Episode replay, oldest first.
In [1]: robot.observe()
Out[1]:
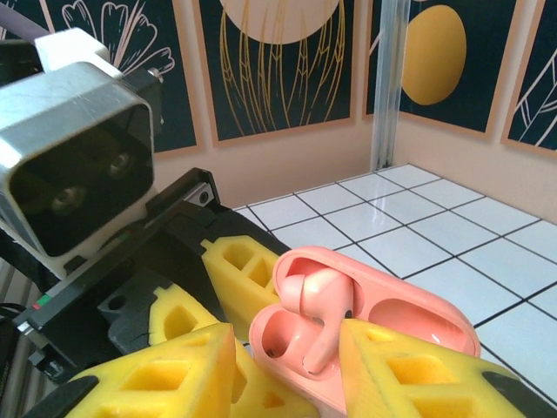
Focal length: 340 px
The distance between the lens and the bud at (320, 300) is 10.0 centimetres.
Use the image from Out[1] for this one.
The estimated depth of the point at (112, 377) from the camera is 6.4 centimetres.
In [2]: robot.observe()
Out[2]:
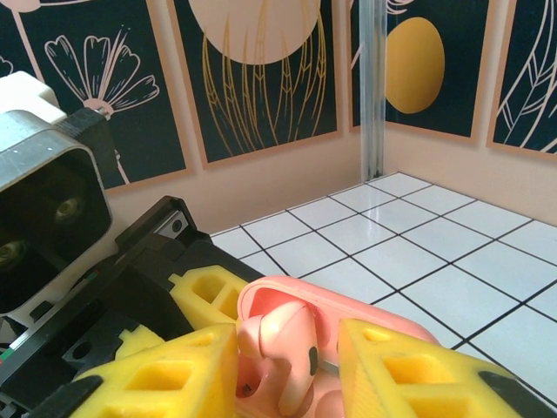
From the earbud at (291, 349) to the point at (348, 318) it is 1.7 centimetres.
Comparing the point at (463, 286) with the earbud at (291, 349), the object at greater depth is the point at (463, 286).
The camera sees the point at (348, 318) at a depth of 9.1 centimetres.
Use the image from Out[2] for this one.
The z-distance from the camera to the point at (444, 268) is 47.4 centimetres.
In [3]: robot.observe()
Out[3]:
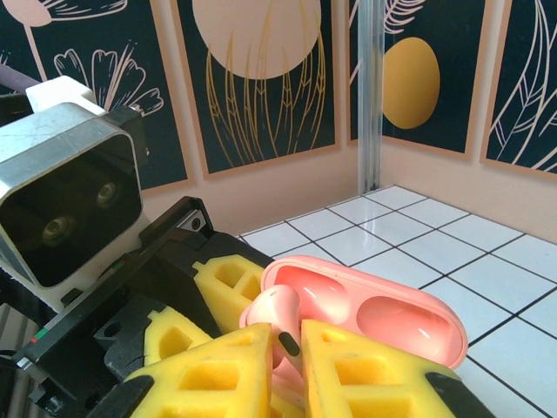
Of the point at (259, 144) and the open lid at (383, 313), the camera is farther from the point at (259, 144).
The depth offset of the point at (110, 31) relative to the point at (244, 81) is -12.5 centimetres.
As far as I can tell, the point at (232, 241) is 14.3 centimetres from the camera.
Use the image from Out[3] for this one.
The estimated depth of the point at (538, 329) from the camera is 39.3 centimetres.
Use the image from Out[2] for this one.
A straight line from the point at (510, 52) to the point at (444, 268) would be 34.7 centimetres long.
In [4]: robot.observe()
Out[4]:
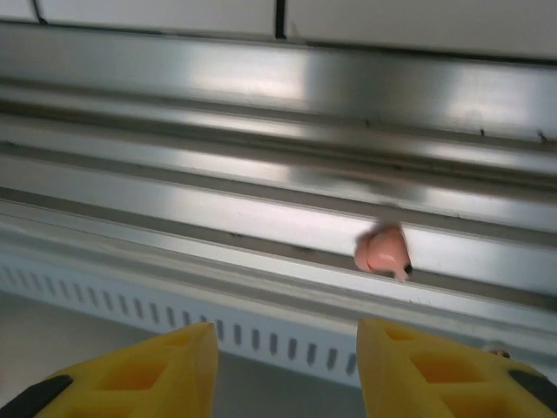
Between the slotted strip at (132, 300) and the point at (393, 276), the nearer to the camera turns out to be the point at (393, 276).
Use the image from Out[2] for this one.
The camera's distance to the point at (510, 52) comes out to 51.7 centimetres.
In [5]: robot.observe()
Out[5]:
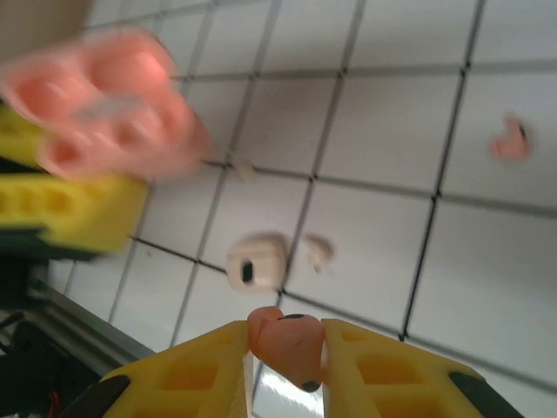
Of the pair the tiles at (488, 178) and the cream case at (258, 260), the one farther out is the cream case.
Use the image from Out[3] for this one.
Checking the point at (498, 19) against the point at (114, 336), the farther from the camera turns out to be the point at (498, 19).
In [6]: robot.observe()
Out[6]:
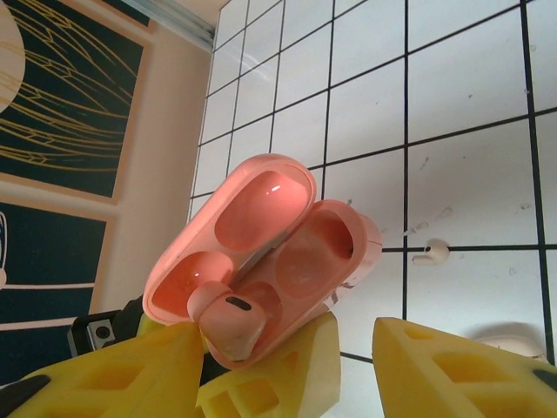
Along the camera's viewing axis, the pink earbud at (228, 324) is 8.6 centimetres out.
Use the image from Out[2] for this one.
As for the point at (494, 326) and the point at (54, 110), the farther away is the point at (494, 326).
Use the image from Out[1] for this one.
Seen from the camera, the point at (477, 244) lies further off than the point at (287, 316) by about 39.9 centimetres.
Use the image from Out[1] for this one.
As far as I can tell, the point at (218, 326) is 8.6 centimetres from the camera.
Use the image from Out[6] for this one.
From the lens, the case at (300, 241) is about 10.4 centimetres away.
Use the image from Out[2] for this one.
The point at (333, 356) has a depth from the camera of 9.6 centimetres.
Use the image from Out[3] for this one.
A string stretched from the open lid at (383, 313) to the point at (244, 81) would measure 63.0 centimetres.
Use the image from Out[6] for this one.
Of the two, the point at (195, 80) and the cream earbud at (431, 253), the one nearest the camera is the cream earbud at (431, 253).
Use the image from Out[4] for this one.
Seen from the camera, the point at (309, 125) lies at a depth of 13.6 centimetres.
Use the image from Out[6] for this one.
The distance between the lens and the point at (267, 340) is 9.6 centimetres.
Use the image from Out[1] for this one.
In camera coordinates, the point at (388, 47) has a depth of 72.1 centimetres.
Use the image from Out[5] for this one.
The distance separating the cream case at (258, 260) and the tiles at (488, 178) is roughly 17.6 centimetres.
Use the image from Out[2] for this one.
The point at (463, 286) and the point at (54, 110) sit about 47.0 centimetres from each other.
